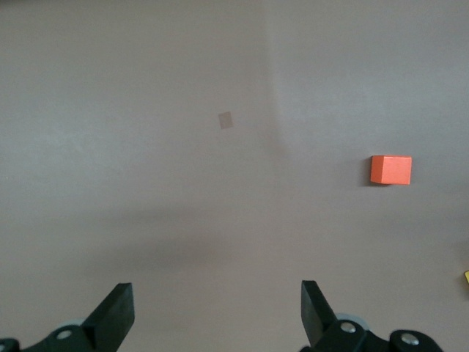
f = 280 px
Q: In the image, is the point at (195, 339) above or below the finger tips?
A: below
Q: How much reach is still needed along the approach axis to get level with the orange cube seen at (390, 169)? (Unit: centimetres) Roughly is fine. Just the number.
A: 33
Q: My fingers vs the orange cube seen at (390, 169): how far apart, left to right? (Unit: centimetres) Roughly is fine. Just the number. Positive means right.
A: +28
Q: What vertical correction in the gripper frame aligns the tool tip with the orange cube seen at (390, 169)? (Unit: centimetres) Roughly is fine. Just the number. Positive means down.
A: -5
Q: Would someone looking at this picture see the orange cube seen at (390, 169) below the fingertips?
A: no
